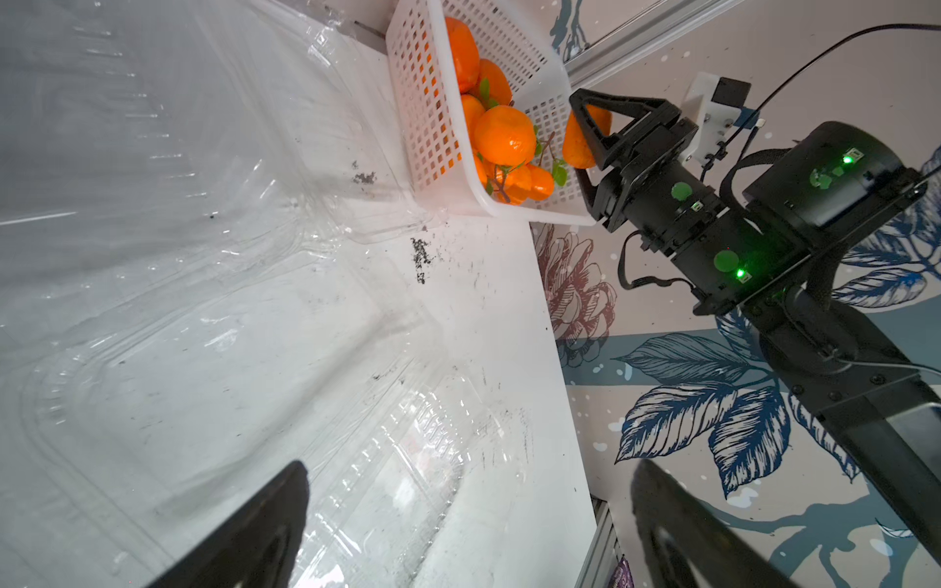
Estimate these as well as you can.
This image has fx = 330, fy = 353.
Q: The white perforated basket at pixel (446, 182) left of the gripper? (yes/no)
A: Yes
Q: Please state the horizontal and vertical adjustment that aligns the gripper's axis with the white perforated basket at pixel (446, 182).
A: Left by 2.1 cm, then up by 2.9 cm
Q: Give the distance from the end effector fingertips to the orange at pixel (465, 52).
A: 39.4 cm
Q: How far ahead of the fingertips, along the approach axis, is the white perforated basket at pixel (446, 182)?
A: 26.1 cm
